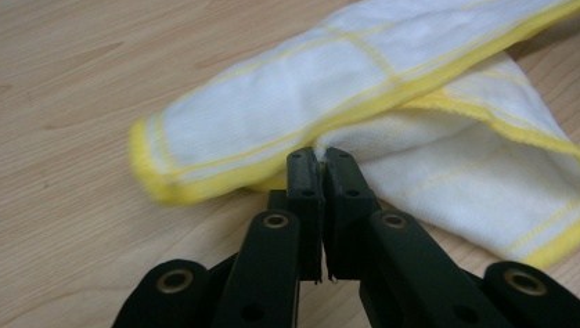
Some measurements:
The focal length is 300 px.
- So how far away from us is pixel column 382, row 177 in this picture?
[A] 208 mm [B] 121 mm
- [B] 121 mm
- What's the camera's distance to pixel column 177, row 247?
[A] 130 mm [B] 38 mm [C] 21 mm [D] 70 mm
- [A] 130 mm
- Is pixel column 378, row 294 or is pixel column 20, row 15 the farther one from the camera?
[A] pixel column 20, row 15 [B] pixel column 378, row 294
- [A] pixel column 20, row 15
